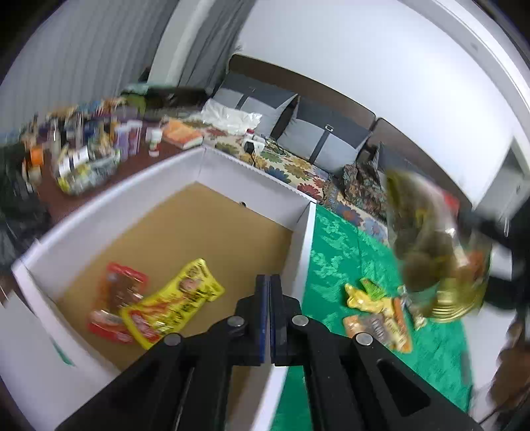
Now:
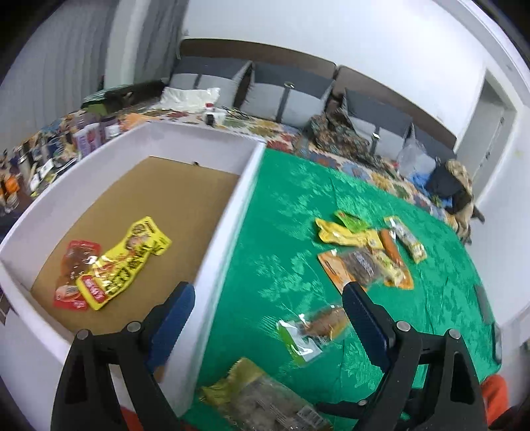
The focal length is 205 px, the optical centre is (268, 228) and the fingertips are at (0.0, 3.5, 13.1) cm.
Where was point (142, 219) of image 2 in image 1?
[195, 260]
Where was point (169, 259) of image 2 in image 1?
[222, 308]
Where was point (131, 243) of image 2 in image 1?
[185, 286]
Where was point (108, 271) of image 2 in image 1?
[160, 311]
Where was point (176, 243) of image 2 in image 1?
[227, 291]
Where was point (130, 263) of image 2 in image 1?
[184, 306]
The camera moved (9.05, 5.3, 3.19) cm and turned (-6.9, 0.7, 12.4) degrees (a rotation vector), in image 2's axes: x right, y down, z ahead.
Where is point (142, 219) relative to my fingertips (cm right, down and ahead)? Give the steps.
Match in image 1: (195, 260)
Lens distortion: too large to triangulate
Depth by eye ~ 27.4 cm
Right of the camera ~ -19.6 cm
Down from the camera ~ -1.4 cm
Offset = (right, down, depth) - fingertips = (-19.6, -1.4, 27.4) - (0.0, 3.5, 13.1) = (-19.6, -4.9, 14.3) cm
Would the fingertips close on that exact spot? no
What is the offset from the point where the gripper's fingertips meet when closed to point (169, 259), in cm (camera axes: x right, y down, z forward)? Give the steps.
Match in image 1: (222, 308)
Lens distortion: too large to triangulate
Depth by eye ~ 26.7 cm
Right of the camera ~ -14.2 cm
Down from the camera ~ 4.5 cm
Offset = (right, down, depth) - fingertips = (-14.2, 4.5, 26.7) - (0.0, 3.5, 13.1) = (-14.2, 1.0, 13.6) cm
Would the fingertips close on that exact spot? no
